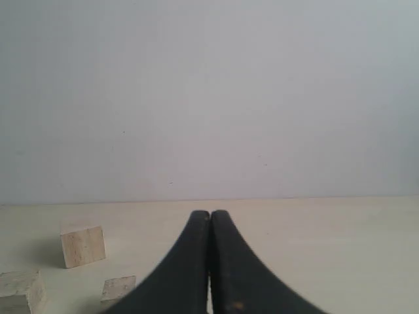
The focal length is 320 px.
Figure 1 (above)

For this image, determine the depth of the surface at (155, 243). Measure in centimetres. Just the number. 57.7
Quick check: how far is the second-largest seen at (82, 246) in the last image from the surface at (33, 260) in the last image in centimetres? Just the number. 9.4
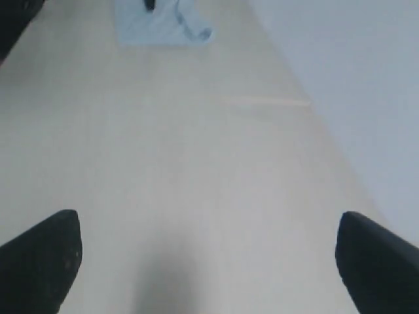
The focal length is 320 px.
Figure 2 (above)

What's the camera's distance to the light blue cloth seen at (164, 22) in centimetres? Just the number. 65.1
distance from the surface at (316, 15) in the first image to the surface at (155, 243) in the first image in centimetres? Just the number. 53.8
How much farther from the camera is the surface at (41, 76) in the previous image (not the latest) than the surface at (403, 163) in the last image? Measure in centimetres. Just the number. 21.8
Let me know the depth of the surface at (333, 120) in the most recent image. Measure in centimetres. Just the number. 57.7
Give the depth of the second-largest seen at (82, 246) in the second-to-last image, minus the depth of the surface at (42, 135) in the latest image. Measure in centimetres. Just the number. 10.6
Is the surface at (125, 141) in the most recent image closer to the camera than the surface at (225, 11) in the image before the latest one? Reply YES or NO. YES
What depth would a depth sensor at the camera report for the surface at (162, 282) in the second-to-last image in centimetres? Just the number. 7.3
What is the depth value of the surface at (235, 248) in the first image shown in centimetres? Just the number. 8.9
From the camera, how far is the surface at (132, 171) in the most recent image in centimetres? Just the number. 40.8
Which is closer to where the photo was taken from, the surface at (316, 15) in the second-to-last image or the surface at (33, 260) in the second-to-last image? surface at (33, 260) in the second-to-last image
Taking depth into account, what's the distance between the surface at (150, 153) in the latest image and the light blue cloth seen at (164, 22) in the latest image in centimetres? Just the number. 33.6
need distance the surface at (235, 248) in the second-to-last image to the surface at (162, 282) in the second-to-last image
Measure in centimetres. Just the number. 2.4
